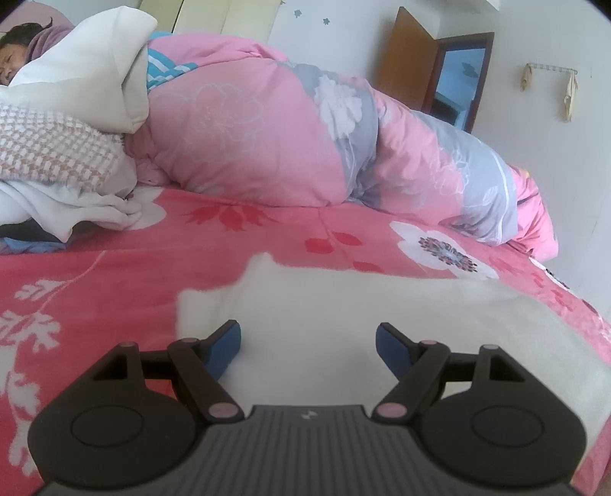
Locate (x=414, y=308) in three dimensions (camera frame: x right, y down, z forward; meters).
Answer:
(0.095, 0.042, 0.239)

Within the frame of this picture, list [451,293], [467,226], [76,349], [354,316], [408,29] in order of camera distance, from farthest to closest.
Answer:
[408,29] > [467,226] > [451,293] > [354,316] > [76,349]

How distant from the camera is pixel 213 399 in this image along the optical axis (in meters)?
0.06

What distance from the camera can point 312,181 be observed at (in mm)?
471

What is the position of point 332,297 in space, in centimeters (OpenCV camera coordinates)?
(2.0, 2.8, 22.6)

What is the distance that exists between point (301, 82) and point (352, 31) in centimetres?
239.9

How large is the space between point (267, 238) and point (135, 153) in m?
0.26

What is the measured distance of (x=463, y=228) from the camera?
668 mm

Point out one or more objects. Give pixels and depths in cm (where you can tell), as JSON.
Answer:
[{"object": "small pale emblem", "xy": [305, 415], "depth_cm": 5.9}, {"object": "person", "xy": [15, 53]}, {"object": "white towel", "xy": [324, 330], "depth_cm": 18.4}, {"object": "brown door", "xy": [411, 65], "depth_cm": 205.2}, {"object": "bed sheet", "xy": [94, 290], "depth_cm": 17.6}]

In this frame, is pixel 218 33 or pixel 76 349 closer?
pixel 76 349

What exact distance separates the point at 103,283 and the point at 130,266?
1.40 inches

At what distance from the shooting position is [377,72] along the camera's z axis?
2.07 metres

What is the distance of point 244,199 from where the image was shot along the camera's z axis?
0.44 m

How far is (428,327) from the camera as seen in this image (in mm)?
216

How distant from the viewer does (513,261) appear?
641mm

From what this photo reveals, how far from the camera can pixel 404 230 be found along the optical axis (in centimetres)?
55.7

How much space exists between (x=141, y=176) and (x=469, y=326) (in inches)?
19.62
